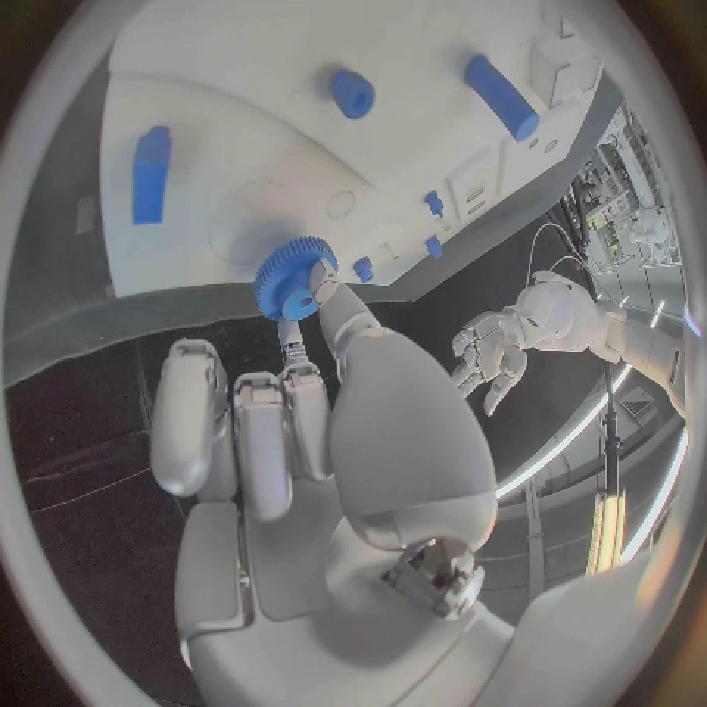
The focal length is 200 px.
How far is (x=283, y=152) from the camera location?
0.080m

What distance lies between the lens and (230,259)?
13.2 centimetres

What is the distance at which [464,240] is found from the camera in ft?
1.146

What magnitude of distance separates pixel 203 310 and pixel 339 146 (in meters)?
0.168

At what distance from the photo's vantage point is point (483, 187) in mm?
171

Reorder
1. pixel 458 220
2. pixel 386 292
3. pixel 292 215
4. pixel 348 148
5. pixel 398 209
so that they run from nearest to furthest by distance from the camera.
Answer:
pixel 348 148 < pixel 292 215 < pixel 398 209 < pixel 458 220 < pixel 386 292

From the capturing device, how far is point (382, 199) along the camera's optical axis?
15.1 cm

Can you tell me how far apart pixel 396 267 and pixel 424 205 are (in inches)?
5.67

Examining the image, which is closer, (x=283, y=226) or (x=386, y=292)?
(x=283, y=226)

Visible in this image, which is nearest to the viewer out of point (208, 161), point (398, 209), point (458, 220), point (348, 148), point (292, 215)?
point (208, 161)

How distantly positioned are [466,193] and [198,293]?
28.0 cm

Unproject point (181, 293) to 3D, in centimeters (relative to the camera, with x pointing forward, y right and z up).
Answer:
(12.9, -13.6, 3.9)

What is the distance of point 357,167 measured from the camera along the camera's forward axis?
0.104 metres

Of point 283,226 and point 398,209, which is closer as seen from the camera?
point 283,226

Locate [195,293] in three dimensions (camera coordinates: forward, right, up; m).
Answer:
(0.140, -0.131, 0.041)

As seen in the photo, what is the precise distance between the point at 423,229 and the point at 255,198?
0.213m

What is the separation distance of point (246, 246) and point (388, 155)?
111 millimetres

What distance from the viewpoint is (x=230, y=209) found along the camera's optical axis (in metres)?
0.094

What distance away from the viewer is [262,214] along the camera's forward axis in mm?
111

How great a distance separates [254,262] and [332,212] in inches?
2.84

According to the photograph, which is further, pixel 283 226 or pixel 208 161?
pixel 283 226

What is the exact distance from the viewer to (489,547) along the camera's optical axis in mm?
1627

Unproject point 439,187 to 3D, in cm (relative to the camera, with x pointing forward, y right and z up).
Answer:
(16.1, 9.3, 13.3)
